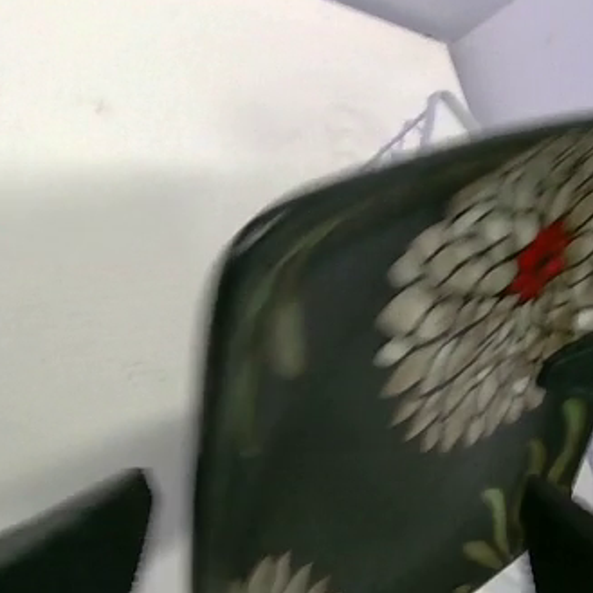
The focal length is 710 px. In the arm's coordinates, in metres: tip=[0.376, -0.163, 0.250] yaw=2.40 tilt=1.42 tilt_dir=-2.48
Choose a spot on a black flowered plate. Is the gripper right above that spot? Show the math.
Black flowered plate: pixel (395, 303)
Spot straight below the gripper: (232, 514)
Gap right in the picture ≈ 0.025 m
Gap up in the picture ≈ 0.060 m
Picture right, in the arm's axes = (cos(yaw), sin(yaw)) = (cos(2.40), sin(2.40)) = (-0.737, 0.675)
Picture up, in the arm's axes = (-sin(yaw), cos(yaw)) = (-0.675, -0.737)
Move = gap right × picture right + gap up × picture up = 0.025 × (-0.737, 0.675) + 0.060 × (-0.675, -0.737) = (-0.059, -0.027) m
New position = tip + move = (0.376, -0.163) + (-0.059, -0.027) = (0.317, -0.190) m
Length of the move = √((-0.059)² + (-0.027)²) = 0.065 m
Lined up (within 0.02 m)? 0.065 ≥ 0.02, so no
